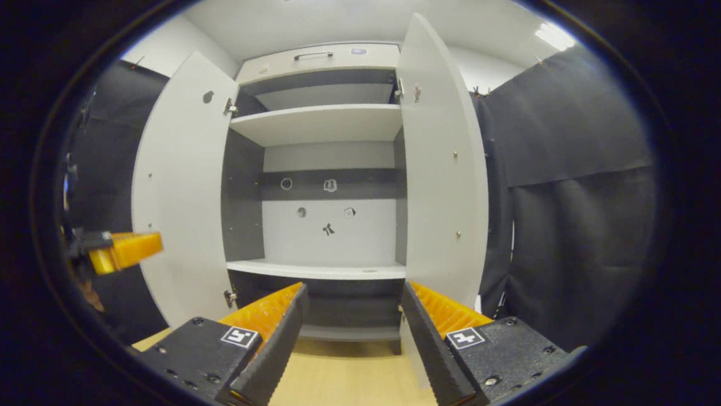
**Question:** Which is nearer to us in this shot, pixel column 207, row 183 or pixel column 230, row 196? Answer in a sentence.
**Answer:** Pixel column 207, row 183 is nearer.

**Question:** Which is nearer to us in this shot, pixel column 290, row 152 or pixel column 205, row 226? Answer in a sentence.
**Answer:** Pixel column 205, row 226 is nearer.

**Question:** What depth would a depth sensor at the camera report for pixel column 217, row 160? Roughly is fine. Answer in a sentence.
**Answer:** I'd say 41 centimetres.

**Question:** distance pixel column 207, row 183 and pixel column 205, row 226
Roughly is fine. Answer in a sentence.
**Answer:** I get 12 centimetres.

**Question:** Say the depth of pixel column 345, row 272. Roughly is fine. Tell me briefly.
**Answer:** Roughly 48 centimetres from the viewpoint.

